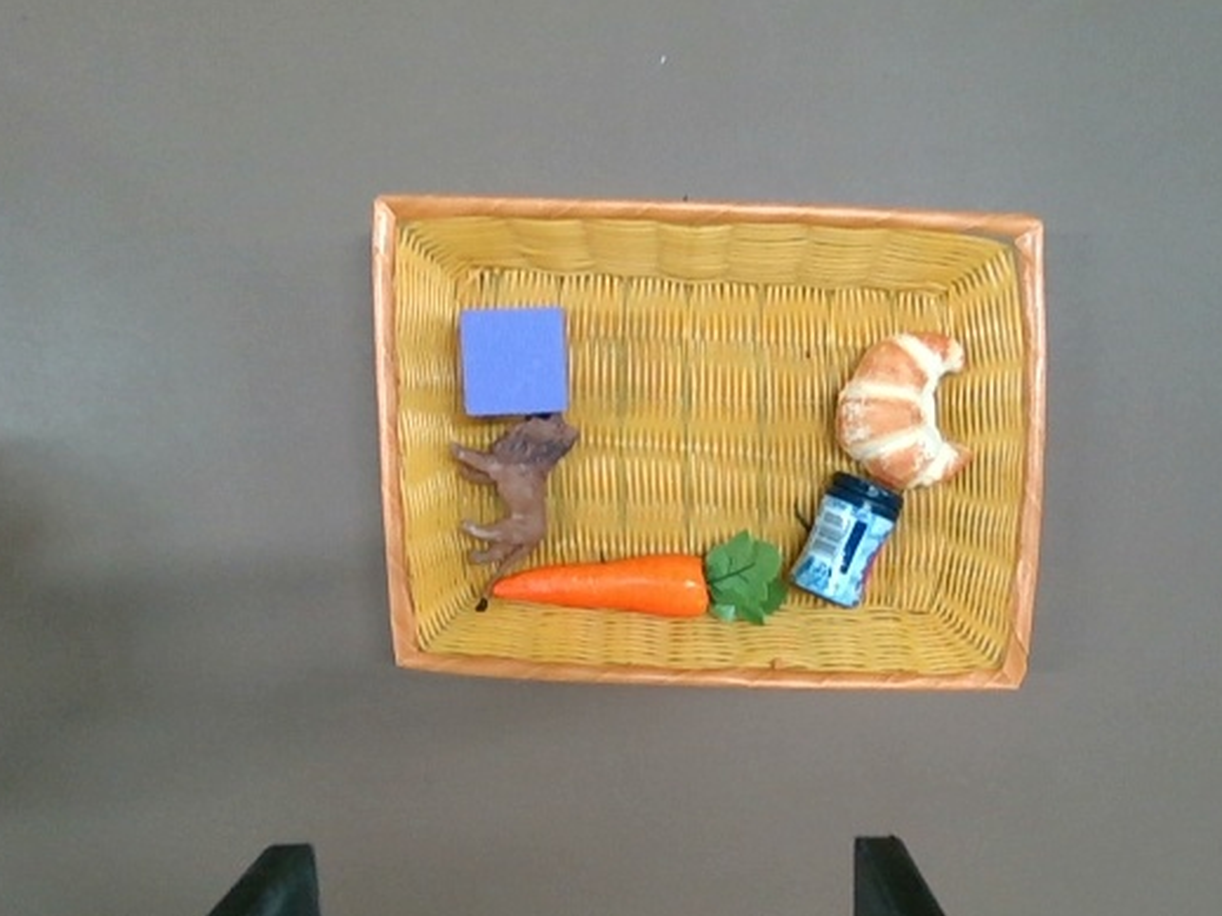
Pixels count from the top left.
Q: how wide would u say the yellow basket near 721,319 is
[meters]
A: 0.39 m.
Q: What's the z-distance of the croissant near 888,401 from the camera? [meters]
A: 0.55 m.
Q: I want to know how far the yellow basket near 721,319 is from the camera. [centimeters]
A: 59 cm.
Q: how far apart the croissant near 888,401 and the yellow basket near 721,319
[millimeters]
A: 120 mm.
